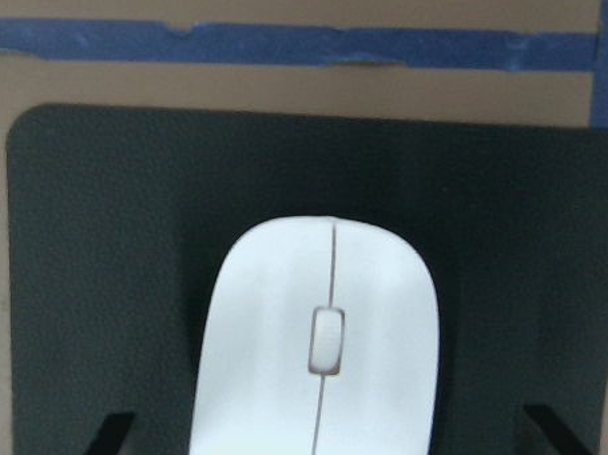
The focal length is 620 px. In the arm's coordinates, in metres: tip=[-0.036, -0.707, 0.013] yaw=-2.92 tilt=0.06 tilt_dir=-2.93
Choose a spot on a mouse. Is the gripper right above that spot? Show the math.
Mouse: at (316, 390)
Going straight down, the gripper lands at: (325, 427)
Offset right in the image ≈ -0.004 m
Offset up in the image ≈ 0.016 m
Image right, in the arm's axes = (cos(yaw), sin(yaw)) = (cos(-2.92), sin(-2.92)) = (-0.976, -0.220)
Image up, in the arm's axes = (-sin(yaw), cos(yaw)) = (0.220, -0.976)
Move = offset right × image right + offset up × image up = -0.004 × (-0.976, -0.220) + 0.016 × (0.220, -0.976) = (0.007, -0.015) m
Goal = tip + move = (-0.036, -0.707) + (0.007, -0.015) = (-0.029, -0.722) m
Length of the move = √(0.007² + (-0.015)²) = 0.017 m
Lined up (within 0.02 m)? 0.017 < 0.02, so yes
